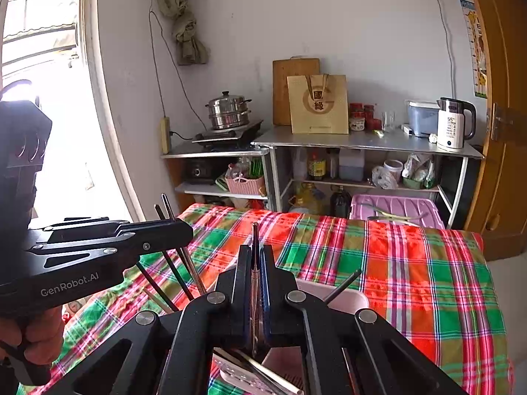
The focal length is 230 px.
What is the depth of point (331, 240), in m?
0.439
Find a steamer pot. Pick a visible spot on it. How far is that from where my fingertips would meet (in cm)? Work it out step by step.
Where the fingertips would meet: pixel (254, 258), depth ≈ 12.9 cm
Steamer pot: pixel (229, 110), depth ≈ 127.0 cm
Ahead = object depth - fingertip depth = 127.0 - 12.9 = 114.1 cm
Right of the fingertips ≈ -14.0 cm
Down from the fingertips ≈ -53.5 cm
Distance = √(ahead² + right² + down²) = √(114.1² + (-14.0)² + (-53.5)²) = 126.8 cm
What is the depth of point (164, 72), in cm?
128.3
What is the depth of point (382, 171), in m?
1.219
